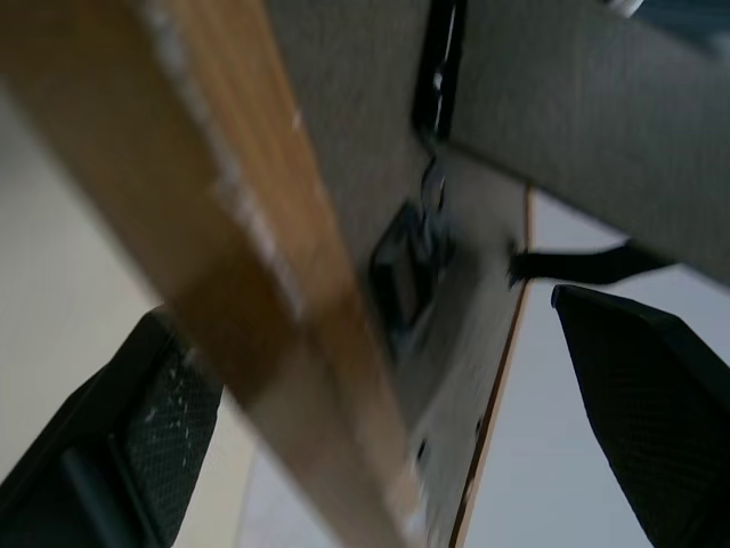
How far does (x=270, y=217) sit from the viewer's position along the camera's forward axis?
0.053 meters

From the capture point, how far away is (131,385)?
62 mm

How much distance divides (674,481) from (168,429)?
0.075 metres

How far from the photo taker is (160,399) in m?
0.064

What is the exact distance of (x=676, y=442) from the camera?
6.5 centimetres

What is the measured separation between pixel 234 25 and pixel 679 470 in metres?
0.082

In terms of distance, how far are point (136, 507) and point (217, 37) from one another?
61 millimetres

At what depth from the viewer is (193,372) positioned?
0.238 ft

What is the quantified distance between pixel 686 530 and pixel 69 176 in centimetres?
9.4

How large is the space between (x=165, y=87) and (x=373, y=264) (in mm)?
36

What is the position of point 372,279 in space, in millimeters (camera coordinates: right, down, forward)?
(2, 1, 68)

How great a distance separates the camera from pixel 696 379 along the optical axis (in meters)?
0.061

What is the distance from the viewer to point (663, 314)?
75mm

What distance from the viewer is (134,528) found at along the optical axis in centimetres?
6.2

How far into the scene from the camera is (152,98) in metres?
0.044

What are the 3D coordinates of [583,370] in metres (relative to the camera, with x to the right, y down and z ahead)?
(0.045, 0.019, 0.090)

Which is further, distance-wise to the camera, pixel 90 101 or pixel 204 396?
pixel 204 396

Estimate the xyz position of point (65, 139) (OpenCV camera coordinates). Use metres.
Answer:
(-0.032, -0.014, 0.048)

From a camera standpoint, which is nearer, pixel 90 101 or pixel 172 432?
pixel 90 101

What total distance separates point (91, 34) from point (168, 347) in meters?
0.043
